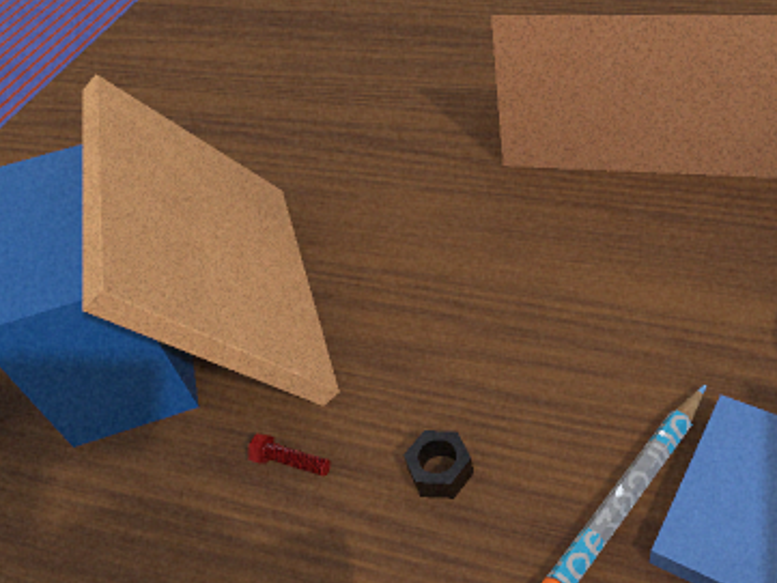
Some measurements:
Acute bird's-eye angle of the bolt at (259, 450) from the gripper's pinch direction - 21 deg
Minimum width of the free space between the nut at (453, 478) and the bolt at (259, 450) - 1.0 inches
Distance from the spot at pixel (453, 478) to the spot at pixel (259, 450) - 2.7 inches
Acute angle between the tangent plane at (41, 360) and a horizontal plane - 90 deg
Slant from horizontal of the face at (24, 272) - 0 deg
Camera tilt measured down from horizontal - 46 deg
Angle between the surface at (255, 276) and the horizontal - 56 deg
